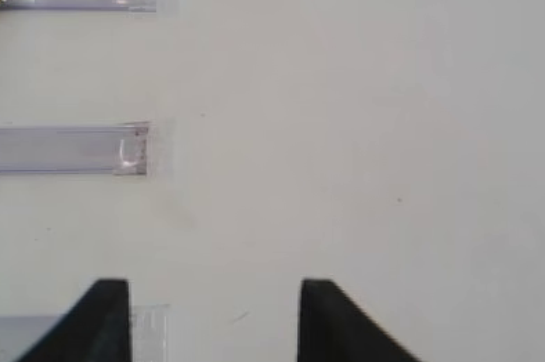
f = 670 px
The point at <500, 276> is 0.000 m above the work surface.
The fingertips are 0.203 m off the work surface.
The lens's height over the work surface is 0.316 m.
